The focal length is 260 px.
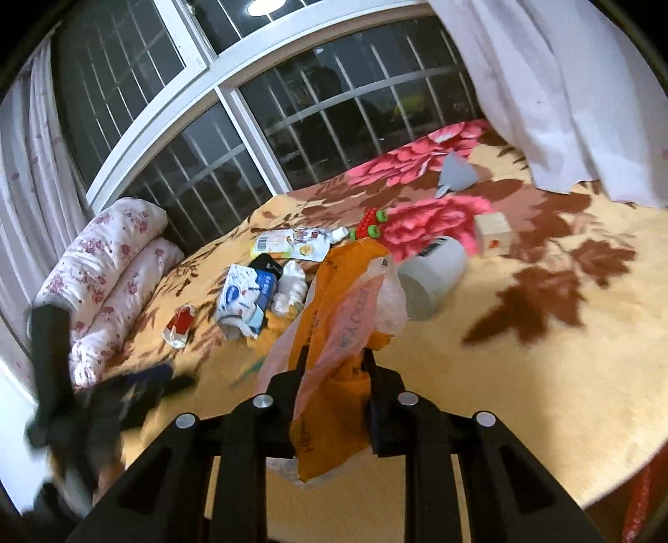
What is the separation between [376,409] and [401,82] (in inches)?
31.10

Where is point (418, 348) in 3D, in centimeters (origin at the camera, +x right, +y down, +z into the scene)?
(6.0, 4.3, 17.7)

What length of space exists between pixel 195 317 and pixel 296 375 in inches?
15.29

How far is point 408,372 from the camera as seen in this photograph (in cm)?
16.2

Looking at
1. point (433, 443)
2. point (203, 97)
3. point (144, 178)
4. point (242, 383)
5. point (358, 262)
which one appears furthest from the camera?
point (144, 178)

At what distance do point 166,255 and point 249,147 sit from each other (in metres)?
0.45

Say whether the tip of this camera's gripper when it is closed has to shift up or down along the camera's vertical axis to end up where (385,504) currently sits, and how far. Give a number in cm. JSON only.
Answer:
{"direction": "down", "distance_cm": 7.6}

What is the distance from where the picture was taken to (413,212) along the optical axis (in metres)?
0.35

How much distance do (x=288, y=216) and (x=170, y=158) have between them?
61.6cm

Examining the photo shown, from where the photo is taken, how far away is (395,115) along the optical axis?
0.60m

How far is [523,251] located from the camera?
8.55 inches

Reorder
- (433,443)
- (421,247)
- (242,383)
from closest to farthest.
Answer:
(433,443), (242,383), (421,247)

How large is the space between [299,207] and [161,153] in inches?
25.97

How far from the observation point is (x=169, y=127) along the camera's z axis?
50.3cm

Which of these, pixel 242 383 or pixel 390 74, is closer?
pixel 242 383

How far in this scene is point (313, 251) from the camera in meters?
0.38

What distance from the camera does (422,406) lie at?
0.243 feet

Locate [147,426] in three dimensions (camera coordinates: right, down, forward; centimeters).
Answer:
(-22.9, 16.5, 21.4)

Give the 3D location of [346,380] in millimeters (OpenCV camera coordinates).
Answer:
(4, 33, 88)

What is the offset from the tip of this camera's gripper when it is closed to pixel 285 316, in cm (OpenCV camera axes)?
(-5.6, -0.7, 14.5)

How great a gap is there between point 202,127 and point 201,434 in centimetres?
92.4

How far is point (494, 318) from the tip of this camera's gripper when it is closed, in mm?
119

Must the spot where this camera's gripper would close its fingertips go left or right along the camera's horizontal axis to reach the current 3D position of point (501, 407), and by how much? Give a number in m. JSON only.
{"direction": "right", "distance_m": 0.088}

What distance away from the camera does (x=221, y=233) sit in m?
0.92

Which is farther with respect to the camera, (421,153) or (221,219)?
(221,219)

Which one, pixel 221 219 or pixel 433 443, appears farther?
pixel 221 219

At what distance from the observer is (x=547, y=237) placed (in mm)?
211
